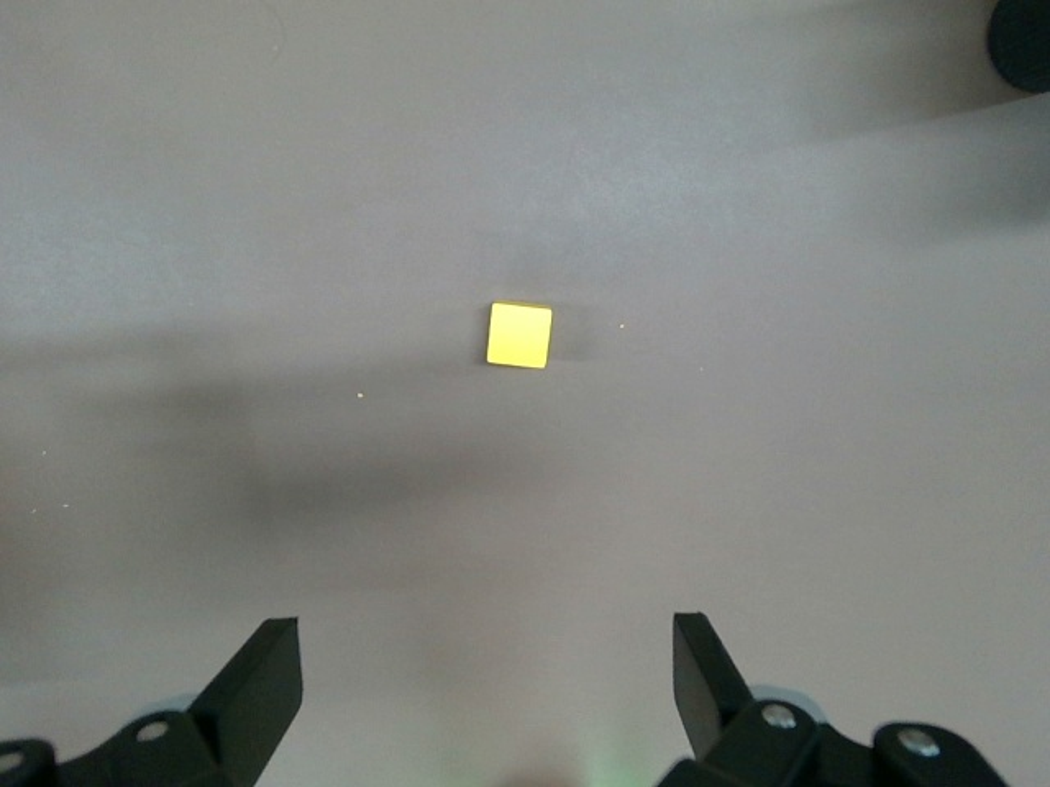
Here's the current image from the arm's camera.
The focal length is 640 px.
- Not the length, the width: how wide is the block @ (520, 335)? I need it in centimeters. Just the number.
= 5.2
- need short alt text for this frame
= Yellow block on grey surface below open gripper
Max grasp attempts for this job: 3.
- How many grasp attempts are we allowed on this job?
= Up to 3 grasp attempts are allowed.
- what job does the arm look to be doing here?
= Probably picking up a small block
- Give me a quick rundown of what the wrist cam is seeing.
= A small yellow block sits alone near the middle of a plain grey surface with soft shadows across it. Two black gripper fingers reach in from the bottom corners, and part of a dark rounded object shows at the top right.
